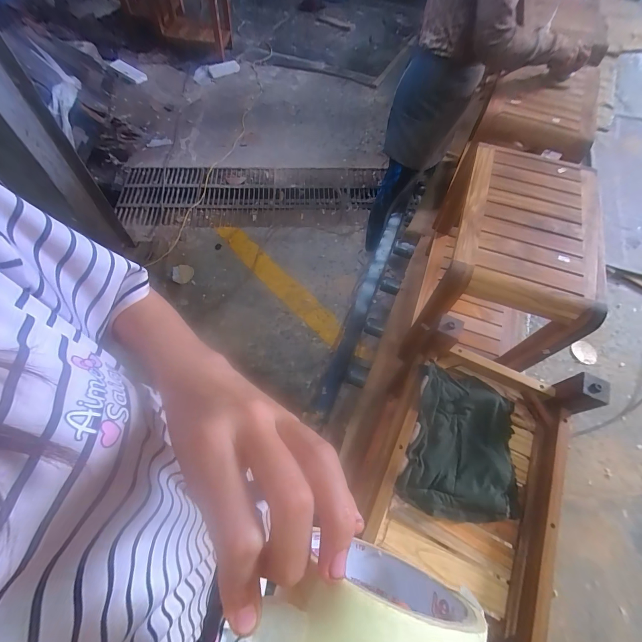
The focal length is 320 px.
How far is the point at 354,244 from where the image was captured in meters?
1.844

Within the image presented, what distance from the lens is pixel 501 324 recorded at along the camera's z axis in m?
1.011

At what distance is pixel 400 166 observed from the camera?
4.139 ft

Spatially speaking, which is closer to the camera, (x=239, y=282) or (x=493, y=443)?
(x=493, y=443)

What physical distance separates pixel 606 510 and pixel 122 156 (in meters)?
3.218

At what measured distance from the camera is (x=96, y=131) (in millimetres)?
2105

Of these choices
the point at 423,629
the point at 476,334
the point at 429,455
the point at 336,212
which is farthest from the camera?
the point at 336,212

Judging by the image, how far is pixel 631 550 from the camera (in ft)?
3.898

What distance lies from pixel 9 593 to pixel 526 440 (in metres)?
0.739

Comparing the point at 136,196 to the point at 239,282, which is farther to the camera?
the point at 136,196

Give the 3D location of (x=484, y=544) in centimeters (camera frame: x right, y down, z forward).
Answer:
(27.6, 37.6, 54.8)

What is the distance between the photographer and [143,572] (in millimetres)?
198

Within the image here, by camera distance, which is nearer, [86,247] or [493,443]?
[86,247]

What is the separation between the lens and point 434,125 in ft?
3.609

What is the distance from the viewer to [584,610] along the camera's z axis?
1106mm

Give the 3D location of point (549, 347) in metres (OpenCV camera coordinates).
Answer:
(0.520, 0.059, 0.735)

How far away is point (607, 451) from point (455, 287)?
129.7 cm

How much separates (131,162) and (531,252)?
2447 millimetres

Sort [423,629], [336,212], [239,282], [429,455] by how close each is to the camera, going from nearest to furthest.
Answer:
[423,629] → [429,455] → [239,282] → [336,212]

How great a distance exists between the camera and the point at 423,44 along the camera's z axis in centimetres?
97.6

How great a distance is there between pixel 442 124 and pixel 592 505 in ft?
5.057

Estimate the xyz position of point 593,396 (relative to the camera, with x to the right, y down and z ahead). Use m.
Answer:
(0.472, 0.129, 0.560)

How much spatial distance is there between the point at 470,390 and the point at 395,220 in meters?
0.949
